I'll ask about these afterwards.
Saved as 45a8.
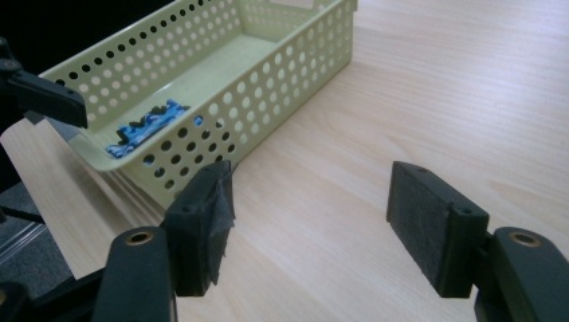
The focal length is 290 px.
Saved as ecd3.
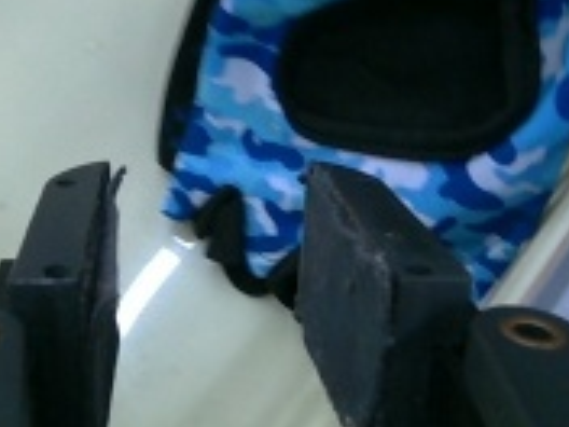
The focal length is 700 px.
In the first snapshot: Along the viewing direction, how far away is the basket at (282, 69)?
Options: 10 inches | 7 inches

10 inches

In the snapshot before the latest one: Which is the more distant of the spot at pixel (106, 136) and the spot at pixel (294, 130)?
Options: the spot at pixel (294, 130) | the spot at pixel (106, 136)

the spot at pixel (106, 136)

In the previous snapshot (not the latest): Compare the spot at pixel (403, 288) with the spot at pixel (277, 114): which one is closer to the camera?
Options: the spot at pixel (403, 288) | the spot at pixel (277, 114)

the spot at pixel (403, 288)

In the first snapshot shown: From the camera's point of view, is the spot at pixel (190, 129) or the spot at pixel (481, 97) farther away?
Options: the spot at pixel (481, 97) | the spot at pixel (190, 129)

the spot at pixel (481, 97)

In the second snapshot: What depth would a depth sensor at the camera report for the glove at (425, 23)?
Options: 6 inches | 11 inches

6 inches

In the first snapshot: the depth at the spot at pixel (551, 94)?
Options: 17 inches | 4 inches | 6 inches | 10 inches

10 inches

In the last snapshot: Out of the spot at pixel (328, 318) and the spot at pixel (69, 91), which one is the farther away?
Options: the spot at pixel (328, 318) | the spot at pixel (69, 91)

the spot at pixel (69, 91)

